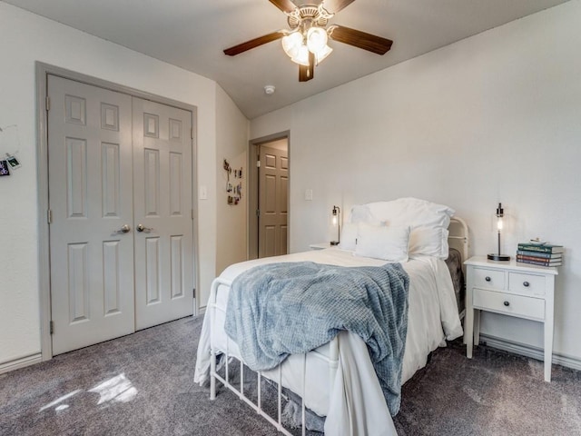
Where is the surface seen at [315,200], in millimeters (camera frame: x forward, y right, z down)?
(3594, 316, -224)

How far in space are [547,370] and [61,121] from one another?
394 cm

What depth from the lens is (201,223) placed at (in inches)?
124

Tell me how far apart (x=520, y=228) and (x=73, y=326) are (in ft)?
12.0

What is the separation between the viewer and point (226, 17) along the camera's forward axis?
2.17 meters

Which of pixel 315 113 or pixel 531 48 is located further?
pixel 315 113

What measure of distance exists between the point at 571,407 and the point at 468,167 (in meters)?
1.73

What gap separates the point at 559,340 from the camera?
2.07 metres

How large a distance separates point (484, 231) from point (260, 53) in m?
2.55

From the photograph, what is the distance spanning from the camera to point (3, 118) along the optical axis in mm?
2000

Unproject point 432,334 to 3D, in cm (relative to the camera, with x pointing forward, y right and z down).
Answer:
(172, 86, 71)

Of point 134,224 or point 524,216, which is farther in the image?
point 134,224

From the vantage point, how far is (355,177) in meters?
3.21

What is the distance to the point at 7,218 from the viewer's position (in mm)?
2018

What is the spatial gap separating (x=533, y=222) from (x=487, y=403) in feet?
4.48

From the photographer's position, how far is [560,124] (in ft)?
6.79

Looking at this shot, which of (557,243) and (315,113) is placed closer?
(557,243)

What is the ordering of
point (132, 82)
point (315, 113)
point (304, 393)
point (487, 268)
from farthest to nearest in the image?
1. point (315, 113)
2. point (132, 82)
3. point (487, 268)
4. point (304, 393)

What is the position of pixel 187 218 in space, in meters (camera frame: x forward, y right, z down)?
(3.04, -1.10, 0.00)

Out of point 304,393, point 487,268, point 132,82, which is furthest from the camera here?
point 132,82

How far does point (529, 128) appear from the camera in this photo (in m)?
2.18

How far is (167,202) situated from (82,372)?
1546 mm

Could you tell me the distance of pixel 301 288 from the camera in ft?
4.09
